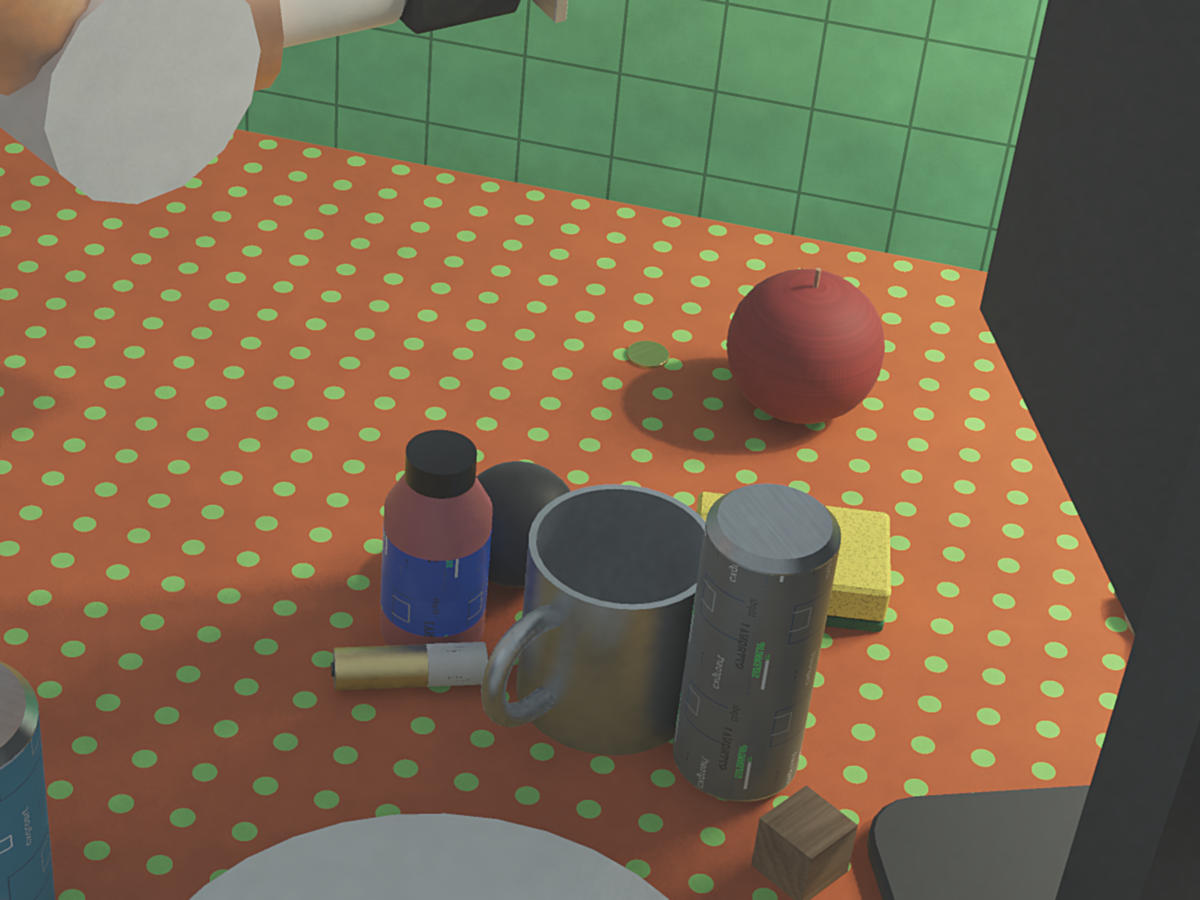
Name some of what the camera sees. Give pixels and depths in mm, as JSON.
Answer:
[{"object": "can", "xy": [755, 640], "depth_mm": 939}, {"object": "coin", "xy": [647, 354], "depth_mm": 1236}]

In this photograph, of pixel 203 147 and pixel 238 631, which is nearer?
pixel 203 147

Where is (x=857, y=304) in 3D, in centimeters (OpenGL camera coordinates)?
(12.5, 7.1, -117.2)

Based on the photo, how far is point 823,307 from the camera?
3.813 ft

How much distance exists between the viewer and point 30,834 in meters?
0.857

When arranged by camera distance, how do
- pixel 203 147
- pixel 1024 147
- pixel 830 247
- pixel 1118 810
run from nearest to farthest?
pixel 1118 810, pixel 203 147, pixel 1024 147, pixel 830 247

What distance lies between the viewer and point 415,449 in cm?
100.6

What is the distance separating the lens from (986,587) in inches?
44.06

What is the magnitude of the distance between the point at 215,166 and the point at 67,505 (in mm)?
298

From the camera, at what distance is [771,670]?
949 mm

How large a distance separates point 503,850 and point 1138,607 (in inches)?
10.33

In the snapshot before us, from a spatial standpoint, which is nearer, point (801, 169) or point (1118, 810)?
point (1118, 810)

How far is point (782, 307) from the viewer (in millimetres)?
1164

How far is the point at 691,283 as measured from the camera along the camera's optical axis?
129.3cm

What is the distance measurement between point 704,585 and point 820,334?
24.8 cm

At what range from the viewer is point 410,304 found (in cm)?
125.6

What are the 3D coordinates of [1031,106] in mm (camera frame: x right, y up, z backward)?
(178, 141, -993)

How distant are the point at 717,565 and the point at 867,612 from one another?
0.171m
